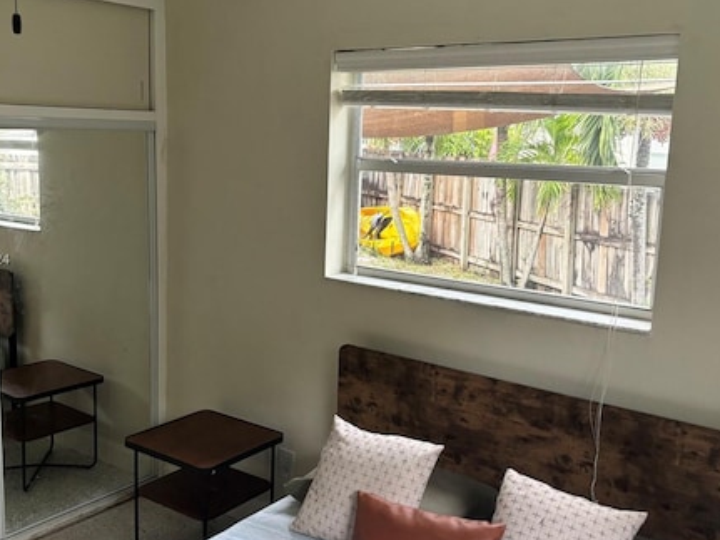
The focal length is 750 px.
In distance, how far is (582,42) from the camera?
2.50m

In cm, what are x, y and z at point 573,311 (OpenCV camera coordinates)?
(76, 15, 273)

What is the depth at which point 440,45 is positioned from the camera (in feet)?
9.14

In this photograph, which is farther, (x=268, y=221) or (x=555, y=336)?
(x=268, y=221)

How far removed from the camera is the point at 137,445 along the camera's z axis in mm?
3168

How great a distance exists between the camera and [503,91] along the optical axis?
9.14 feet

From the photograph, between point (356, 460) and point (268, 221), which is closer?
point (356, 460)

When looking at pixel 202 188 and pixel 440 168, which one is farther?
pixel 202 188

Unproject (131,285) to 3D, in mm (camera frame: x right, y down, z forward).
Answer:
(-1145, 75, 3731)

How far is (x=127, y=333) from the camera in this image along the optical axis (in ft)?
12.3

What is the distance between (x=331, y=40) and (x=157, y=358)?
1849 millimetres

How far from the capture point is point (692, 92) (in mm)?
2338

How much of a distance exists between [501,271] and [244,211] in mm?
1217

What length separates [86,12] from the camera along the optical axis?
130 inches

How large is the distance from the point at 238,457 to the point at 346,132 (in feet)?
4.70

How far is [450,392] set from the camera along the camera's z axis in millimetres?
2808

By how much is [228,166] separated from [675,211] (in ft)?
6.35

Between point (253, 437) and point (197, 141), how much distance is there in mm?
1402

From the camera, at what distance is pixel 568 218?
9.00ft

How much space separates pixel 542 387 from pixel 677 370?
0.45 metres

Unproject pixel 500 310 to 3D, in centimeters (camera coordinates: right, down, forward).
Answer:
(50, 14, 275)
